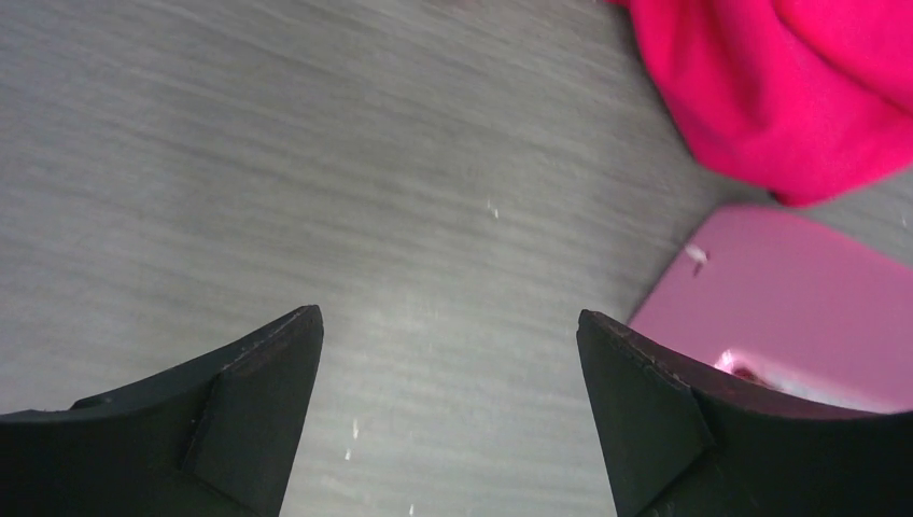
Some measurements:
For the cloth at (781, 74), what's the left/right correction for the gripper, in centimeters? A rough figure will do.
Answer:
right by 15 cm
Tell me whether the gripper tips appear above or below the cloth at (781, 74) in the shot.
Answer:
below
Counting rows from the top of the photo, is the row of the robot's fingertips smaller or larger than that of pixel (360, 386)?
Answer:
smaller
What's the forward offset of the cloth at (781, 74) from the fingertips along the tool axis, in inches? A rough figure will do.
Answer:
4 in
